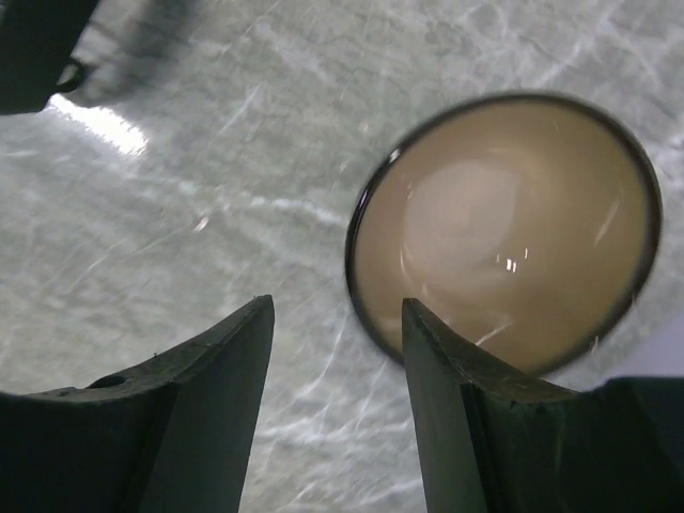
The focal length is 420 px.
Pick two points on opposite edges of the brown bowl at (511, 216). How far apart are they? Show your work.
Physical size ≈ 12.1 cm
Edges: (352, 216), (657, 243)
Size in pixels = √((657 − 352)² + (243 − 216)²) = 306 px
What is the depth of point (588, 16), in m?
0.192
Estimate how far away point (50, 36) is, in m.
0.146
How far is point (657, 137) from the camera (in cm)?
21.6
